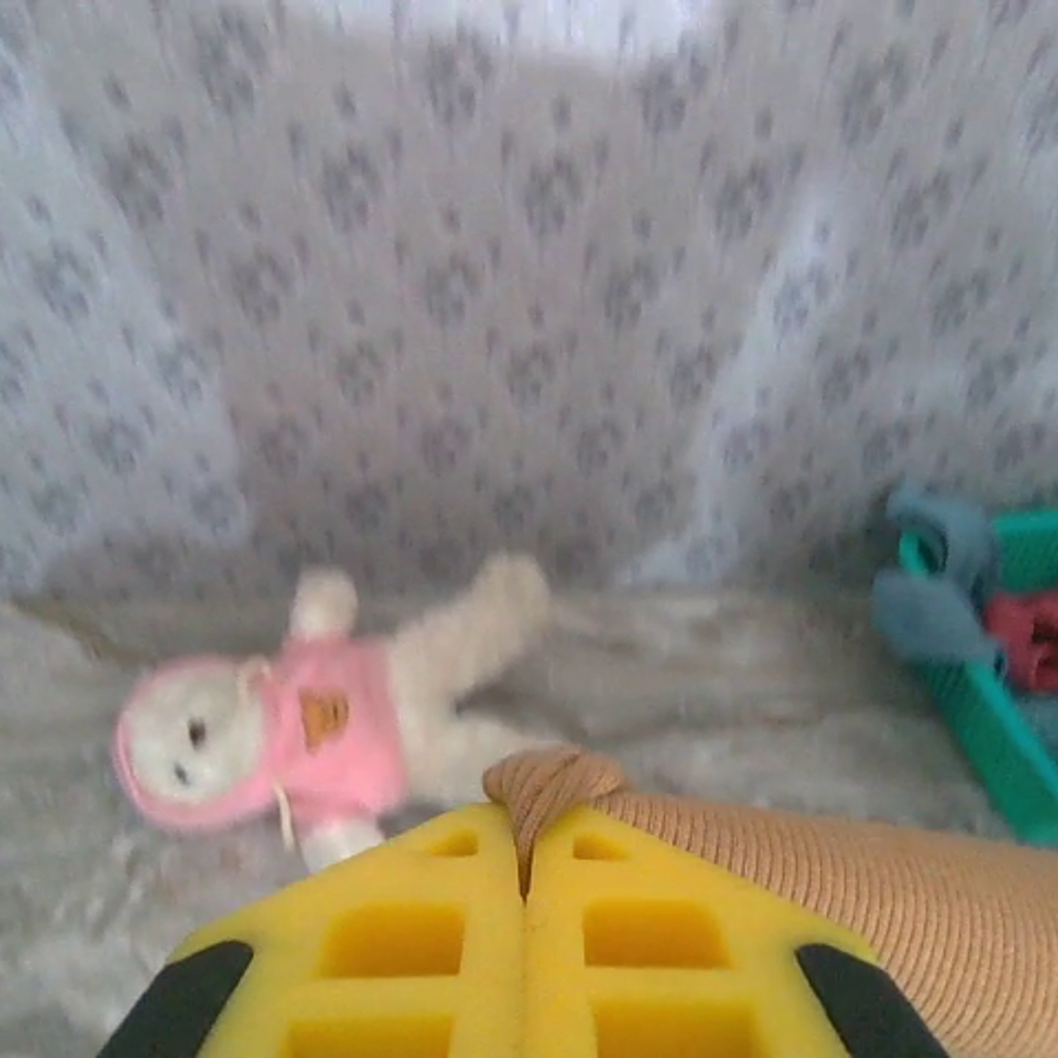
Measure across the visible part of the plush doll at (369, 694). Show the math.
Real size ≈ 29.6 cm
Opposite edges: (132, 802), (546, 615)
Size in pixels = sqrt((546 - 132)^2 + (802 - 615)^2) = 454 px
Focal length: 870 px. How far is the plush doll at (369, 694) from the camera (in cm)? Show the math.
Distance = focal length * real size / size in pixels = 870 * 29.6 / 454 = 56.7 cm
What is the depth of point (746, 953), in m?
0.06
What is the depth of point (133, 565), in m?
0.70
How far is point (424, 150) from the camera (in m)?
0.48
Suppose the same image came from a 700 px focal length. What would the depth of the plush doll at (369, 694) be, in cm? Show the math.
Distance = focal length * real size / size in pixels = 700 * 29.6 / 454 = 45.6 cm
